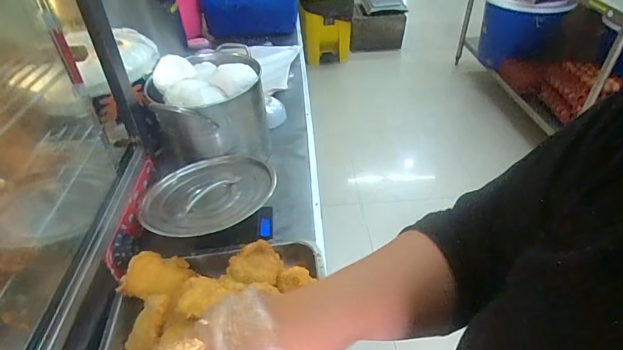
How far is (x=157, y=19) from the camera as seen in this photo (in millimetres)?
887

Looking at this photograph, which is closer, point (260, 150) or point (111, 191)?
point (111, 191)

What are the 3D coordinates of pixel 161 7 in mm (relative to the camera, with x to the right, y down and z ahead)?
(-324, -361, 856)

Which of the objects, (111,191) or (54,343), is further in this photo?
(111,191)

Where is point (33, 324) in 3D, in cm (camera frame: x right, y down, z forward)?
(-32.0, 17.2, 45.7)

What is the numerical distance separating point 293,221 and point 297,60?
57.1cm

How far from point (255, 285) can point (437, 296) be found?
0.27 metres

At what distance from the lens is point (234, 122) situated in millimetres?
729

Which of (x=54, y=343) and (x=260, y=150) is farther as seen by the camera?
(x=260, y=150)

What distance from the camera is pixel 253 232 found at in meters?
0.66

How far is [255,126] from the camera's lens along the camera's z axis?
793 millimetres

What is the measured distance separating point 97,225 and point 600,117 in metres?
0.62

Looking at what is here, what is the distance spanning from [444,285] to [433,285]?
11 millimetres

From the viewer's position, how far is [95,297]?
0.53 metres

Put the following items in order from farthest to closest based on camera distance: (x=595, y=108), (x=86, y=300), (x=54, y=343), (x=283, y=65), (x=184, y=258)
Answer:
1. (x=283, y=65)
2. (x=184, y=258)
3. (x=86, y=300)
4. (x=54, y=343)
5. (x=595, y=108)

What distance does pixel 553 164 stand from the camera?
1.054 feet

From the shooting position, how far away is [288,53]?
3.733ft

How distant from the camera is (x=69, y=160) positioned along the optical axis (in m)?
0.68

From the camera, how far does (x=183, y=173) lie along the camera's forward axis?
2.312ft

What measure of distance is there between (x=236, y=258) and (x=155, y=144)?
0.27 metres

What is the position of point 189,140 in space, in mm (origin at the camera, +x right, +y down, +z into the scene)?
(-215, -61, 701)

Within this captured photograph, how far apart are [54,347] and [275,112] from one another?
610 mm

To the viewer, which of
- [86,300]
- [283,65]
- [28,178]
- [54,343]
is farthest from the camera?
[283,65]
